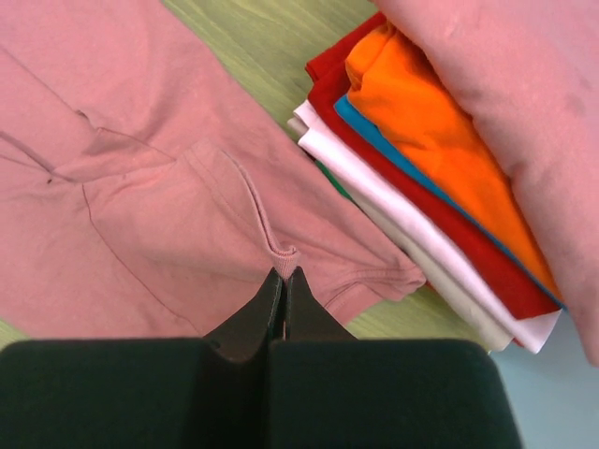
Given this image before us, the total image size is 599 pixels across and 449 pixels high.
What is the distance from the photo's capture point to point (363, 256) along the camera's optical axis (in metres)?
0.290

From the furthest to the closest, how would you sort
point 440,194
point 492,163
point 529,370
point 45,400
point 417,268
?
point 529,370, point 417,268, point 440,194, point 492,163, point 45,400

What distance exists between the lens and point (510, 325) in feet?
0.909

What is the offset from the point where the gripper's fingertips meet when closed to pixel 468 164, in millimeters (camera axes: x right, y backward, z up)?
(102, -63, 56)

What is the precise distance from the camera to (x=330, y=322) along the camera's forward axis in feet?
0.294

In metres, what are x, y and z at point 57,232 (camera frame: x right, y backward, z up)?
(-0.188, -0.279, -0.005)

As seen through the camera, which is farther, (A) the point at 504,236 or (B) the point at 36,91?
(B) the point at 36,91

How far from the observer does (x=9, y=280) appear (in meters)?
0.270

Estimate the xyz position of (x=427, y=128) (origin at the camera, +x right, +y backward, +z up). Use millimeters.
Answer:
(71, -207, 55)

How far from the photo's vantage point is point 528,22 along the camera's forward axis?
0.179 metres

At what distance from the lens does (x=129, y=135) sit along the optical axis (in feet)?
0.906

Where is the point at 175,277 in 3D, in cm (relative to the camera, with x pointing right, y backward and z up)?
(-9.8, -28.3, -3.9)

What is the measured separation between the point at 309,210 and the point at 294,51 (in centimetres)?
14.6

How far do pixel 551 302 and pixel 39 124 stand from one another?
15.59 inches

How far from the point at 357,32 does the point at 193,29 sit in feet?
0.457

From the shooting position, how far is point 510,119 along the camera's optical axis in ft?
0.571

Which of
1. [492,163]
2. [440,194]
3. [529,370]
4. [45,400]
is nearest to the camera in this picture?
[45,400]

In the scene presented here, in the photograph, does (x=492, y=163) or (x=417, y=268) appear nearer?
(x=492, y=163)

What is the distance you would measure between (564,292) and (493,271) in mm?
48

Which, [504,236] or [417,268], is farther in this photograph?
[417,268]

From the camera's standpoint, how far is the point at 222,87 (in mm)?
298

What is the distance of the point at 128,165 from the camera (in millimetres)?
283

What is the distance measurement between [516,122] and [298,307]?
0.478ft

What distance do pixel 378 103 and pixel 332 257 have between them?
13.7 centimetres

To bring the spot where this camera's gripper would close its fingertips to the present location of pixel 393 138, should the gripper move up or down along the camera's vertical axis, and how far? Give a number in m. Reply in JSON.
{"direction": "up", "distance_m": 0.073}

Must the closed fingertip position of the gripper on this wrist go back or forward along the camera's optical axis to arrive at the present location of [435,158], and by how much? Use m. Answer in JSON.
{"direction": "forward", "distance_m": 0.071}

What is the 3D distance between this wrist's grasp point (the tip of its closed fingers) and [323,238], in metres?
0.146
